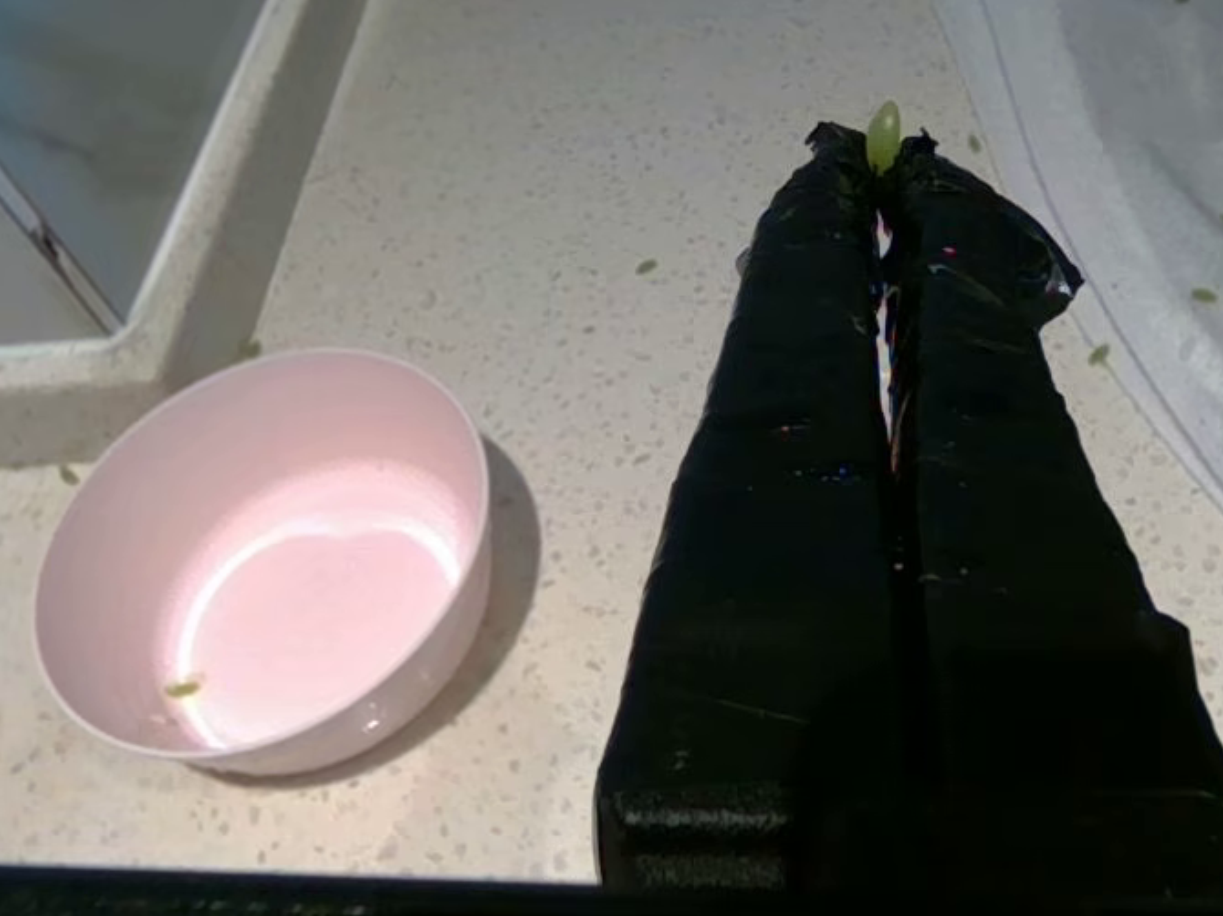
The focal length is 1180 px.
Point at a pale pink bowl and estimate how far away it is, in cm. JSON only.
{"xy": [261, 579], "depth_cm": 34.5}
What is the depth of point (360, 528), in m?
0.353
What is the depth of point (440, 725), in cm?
31.6
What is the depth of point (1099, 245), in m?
0.398
